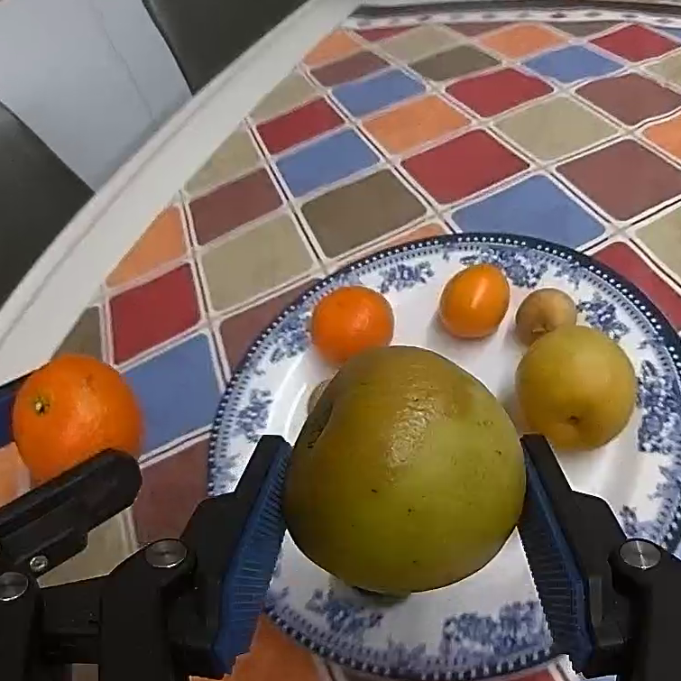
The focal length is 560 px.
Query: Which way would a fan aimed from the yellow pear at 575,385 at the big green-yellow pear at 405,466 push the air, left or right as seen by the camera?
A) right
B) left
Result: B
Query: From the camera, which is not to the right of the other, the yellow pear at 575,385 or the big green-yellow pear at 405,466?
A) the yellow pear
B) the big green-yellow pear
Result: B
